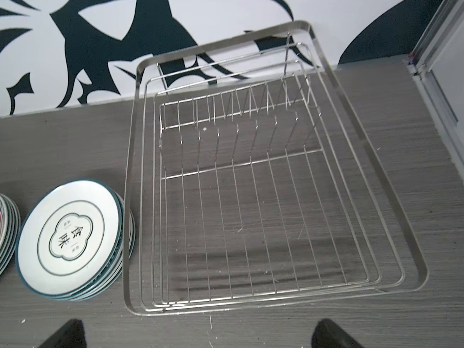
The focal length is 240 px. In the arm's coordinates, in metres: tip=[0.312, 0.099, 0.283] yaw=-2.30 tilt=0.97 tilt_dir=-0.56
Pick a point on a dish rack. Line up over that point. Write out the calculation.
Dish rack: pixel (262, 198)
Where the gripper would land: (244, 328)
Gap right in the image ≈ 0.046 m
Gap up in the image ≈ 0.182 m
Image right, in the arm's axes = (cos(yaw), sin(yaw)) = (cos(-2.30), sin(-2.30)) = (-0.666, -0.746)
Image up, in the arm's axes = (-sin(yaw), cos(yaw)) = (0.746, -0.666)
Move = gap right × image right + gap up × image up = 0.046 × (-0.666, -0.746) + 0.182 × (0.746, -0.666) = (0.105, -0.156) m
New position = tip + move = (0.312, 0.099) + (0.105, -0.156) = (0.417, -0.057) m
Distance to move = √(0.105² + (-0.156)²) = 0.188 m
Lined up before the move (within 0.02 m)? 0.188 ≥ 0.02, so no
